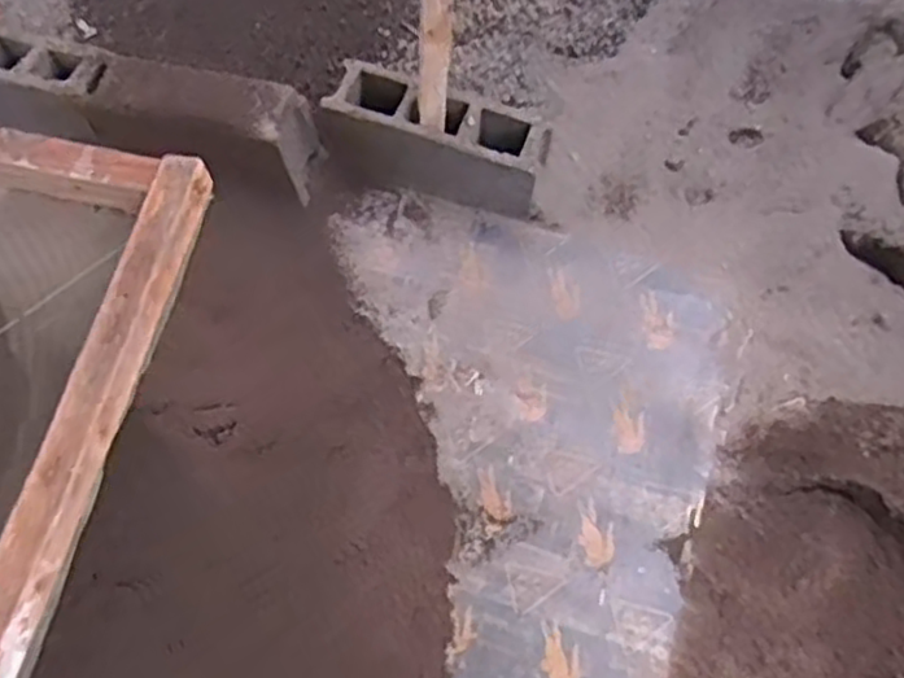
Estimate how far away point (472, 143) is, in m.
1.478
